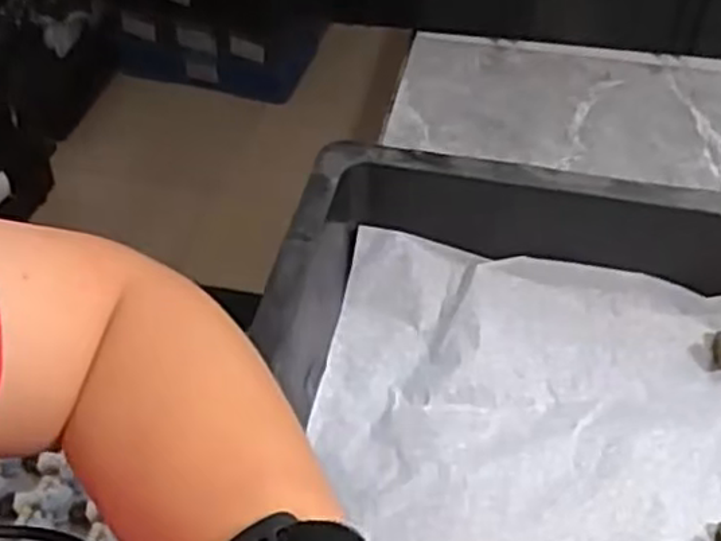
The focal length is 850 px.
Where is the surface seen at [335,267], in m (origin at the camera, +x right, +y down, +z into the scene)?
(-0.014, -0.002, 0.486)

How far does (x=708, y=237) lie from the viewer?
0.429 meters

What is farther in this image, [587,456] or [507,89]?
[507,89]

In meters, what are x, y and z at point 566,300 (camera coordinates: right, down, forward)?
(0.115, 0.017, 0.473)

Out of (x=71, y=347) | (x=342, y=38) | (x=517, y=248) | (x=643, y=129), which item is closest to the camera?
(x=71, y=347)

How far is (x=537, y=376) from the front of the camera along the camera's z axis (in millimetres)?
452

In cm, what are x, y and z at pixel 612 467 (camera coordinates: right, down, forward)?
(12.3, 9.6, 41.0)

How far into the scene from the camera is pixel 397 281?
48.5cm

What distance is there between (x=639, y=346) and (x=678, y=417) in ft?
0.150

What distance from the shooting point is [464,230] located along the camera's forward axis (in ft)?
1.542

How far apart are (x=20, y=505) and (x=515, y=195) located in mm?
553

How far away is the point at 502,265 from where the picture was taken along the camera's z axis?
0.477 metres

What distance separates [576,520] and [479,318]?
119mm

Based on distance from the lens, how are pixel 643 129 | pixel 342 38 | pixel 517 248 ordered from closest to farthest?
pixel 517 248
pixel 643 129
pixel 342 38

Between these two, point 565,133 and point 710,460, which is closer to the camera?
point 710,460

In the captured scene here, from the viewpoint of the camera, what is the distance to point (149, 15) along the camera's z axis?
2.443 metres

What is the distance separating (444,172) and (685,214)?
124mm

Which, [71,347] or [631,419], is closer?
[71,347]

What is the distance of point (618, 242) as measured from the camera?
0.446 meters

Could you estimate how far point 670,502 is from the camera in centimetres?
40.2

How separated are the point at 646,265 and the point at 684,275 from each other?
2.0 centimetres

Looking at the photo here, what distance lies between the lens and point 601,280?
1.544ft

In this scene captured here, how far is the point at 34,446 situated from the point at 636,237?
0.992 feet
